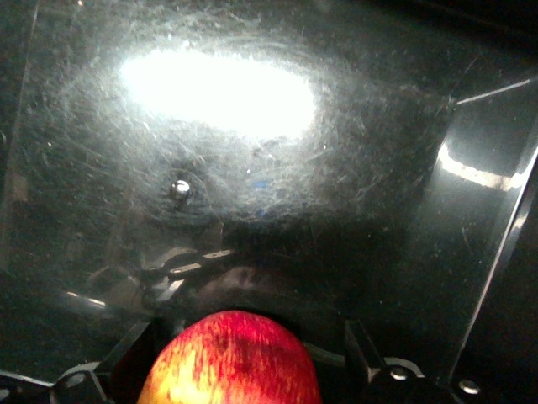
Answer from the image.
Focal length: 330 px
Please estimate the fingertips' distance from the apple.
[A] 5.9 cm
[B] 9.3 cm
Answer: A
